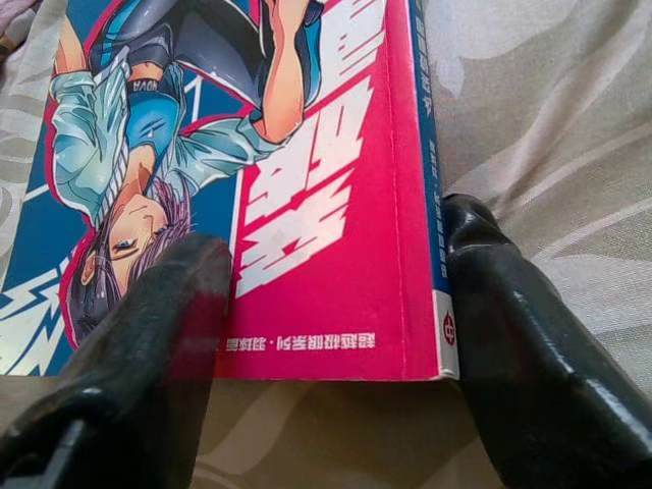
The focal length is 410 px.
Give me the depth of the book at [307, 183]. Approx. 10.5 centimeters
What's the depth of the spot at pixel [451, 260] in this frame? Approx. 8.3 centimeters
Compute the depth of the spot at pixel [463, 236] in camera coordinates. Approx. 8.5 centimeters
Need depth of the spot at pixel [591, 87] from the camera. Approx. 9.4 centimeters
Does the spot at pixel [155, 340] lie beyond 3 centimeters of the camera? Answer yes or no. Yes
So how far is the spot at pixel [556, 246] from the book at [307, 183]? Approx. 6.0 centimeters
